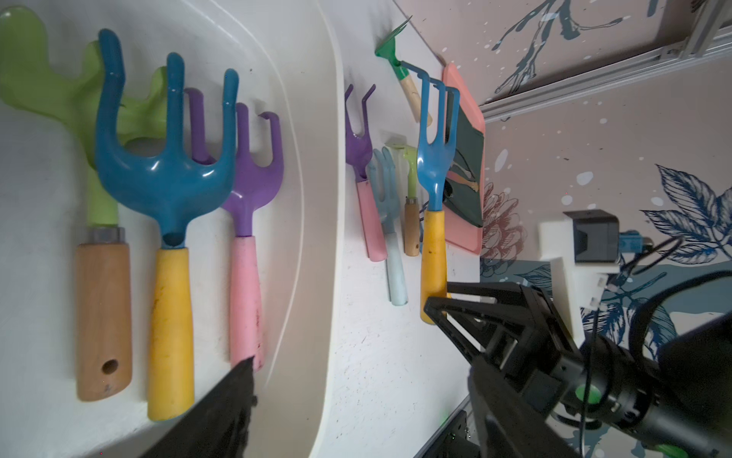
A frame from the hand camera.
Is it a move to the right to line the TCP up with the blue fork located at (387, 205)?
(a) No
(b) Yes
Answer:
(b) Yes
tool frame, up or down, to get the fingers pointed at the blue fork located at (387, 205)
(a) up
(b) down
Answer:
(b) down
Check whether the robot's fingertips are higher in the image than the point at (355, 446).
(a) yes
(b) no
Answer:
(a) yes
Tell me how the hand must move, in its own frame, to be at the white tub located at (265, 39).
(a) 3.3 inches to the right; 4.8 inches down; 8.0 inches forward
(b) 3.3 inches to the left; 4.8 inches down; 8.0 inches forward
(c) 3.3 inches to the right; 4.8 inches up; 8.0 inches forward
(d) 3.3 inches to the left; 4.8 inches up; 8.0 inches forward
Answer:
(d) 3.3 inches to the left; 4.8 inches up; 8.0 inches forward
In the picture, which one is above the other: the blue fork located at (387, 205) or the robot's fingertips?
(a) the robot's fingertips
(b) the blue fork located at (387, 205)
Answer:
(b) the blue fork located at (387, 205)
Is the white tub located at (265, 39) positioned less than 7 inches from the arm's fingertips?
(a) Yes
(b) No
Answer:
(b) No
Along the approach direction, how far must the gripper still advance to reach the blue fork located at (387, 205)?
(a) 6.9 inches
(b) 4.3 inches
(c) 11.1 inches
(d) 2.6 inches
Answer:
(c) 11.1 inches
